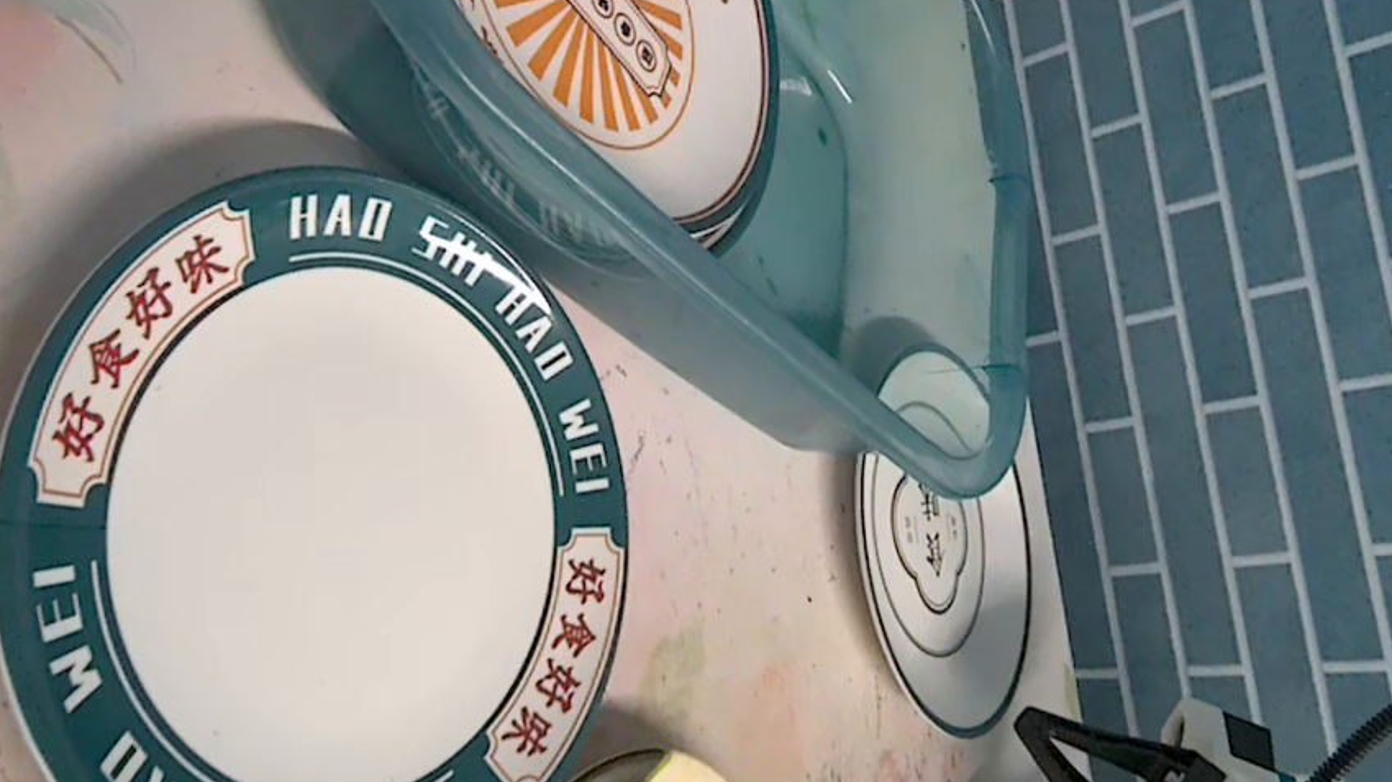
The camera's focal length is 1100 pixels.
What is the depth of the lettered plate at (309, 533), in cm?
30.3
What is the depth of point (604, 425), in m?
0.370
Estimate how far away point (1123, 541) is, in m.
0.757
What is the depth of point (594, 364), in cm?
37.0
